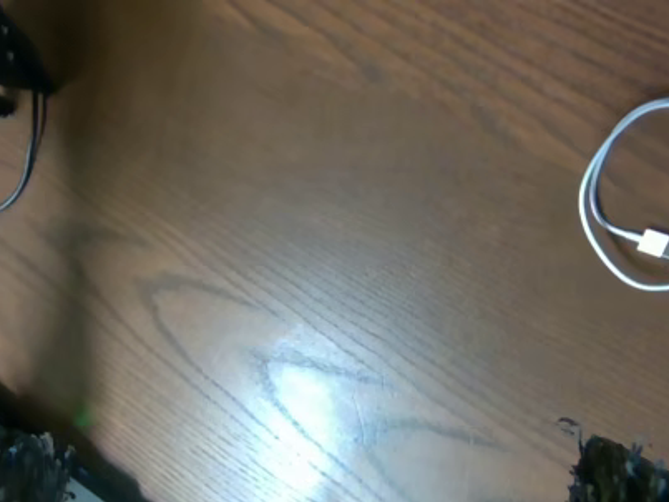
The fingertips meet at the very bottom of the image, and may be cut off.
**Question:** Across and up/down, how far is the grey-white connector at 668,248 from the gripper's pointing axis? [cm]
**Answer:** Right by 21.6 cm; down by 3.5 cm

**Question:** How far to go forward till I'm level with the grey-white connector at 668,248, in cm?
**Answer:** 23.2 cm

